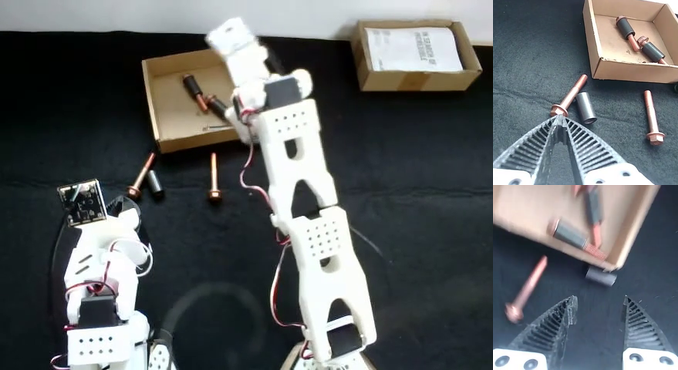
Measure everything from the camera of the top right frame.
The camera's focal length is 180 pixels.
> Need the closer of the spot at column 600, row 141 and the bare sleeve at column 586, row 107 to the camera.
The spot at column 600, row 141.
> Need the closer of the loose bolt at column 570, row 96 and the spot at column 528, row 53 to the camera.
The loose bolt at column 570, row 96.
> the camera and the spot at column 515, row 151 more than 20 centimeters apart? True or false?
False.
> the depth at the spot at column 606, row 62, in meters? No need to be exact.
Around 0.24 meters.
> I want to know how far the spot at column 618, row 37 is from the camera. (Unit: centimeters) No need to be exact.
Around 35 centimeters.
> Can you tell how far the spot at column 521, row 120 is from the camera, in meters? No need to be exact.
Around 0.20 meters.
